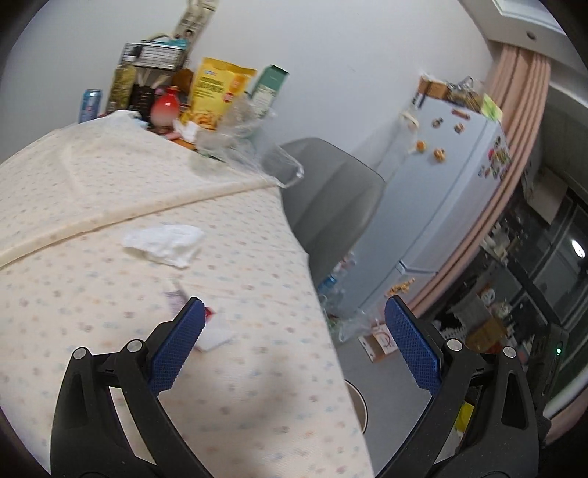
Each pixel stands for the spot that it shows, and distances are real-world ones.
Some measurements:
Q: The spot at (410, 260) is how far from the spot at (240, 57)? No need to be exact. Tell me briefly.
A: About 1200 mm, straight-line.
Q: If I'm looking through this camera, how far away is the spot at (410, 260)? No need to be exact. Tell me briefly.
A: Around 970 mm.
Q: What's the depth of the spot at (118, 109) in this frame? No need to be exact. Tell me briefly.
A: Roughly 510 mm.
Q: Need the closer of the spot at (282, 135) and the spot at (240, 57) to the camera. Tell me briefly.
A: The spot at (240, 57).
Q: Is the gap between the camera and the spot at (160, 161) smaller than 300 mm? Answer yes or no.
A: No.
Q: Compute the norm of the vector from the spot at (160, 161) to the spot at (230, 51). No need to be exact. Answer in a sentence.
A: That's roughly 674 mm.
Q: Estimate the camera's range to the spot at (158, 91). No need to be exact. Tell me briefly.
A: About 590 mm from the camera.
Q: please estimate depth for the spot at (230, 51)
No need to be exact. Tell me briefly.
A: Somewhere near 690 mm.
